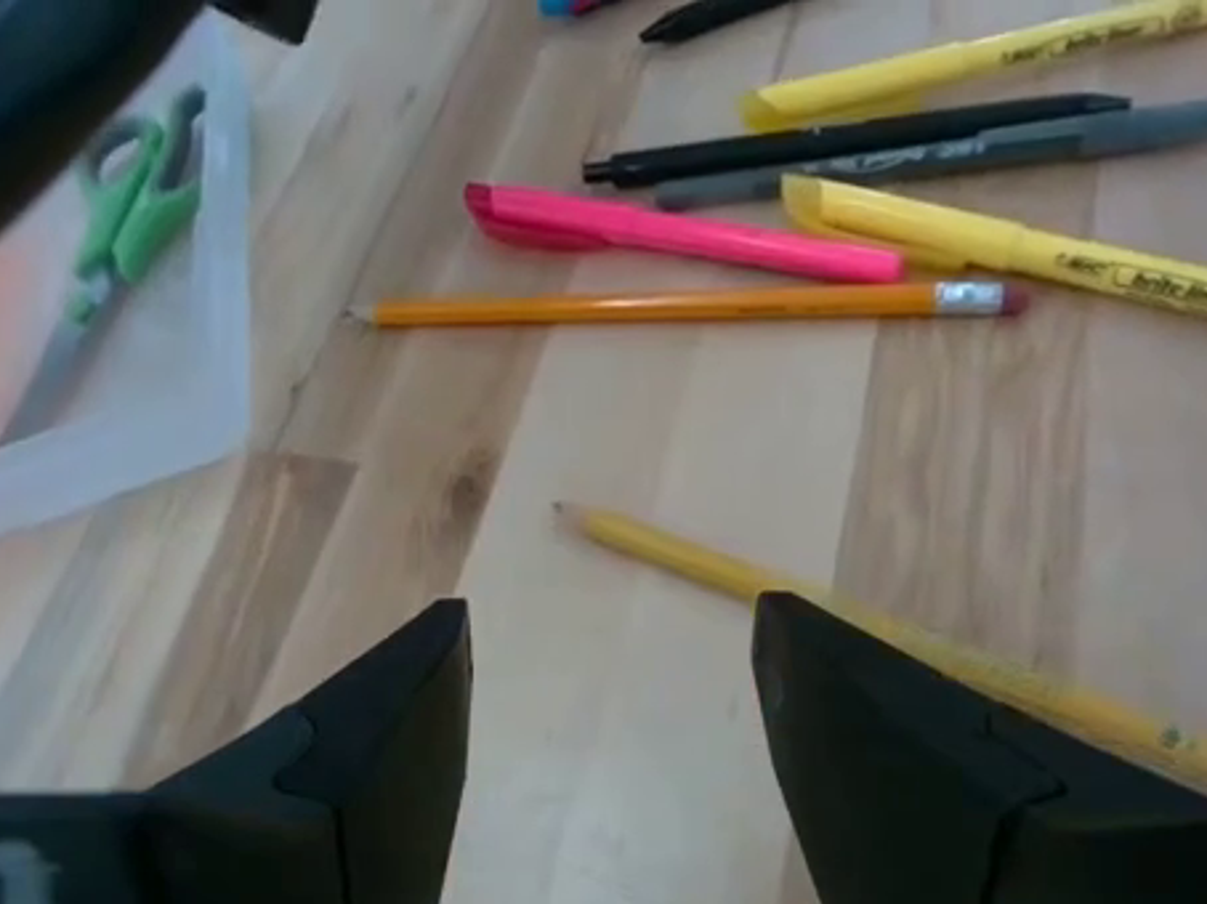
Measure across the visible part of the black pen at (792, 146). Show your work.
Physical span ~ 14.6 cm
Edges: (583, 176), (1128, 98)
Apparent span = sqrt((1128 - 583)**2 + (176 - 98)**2) = 551 px
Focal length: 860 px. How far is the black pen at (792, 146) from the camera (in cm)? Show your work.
Depth = focal length * physical span / apparent span = 860 * 14.6 / 551 = 22.8 cm
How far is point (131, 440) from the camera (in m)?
0.24
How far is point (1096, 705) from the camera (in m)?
0.16
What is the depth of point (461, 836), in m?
0.18
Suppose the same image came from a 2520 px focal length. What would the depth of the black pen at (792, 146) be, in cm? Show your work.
Depth = focal length * physical span / apparent span = 2520 * 14.6 / 551 = 66.8 cm
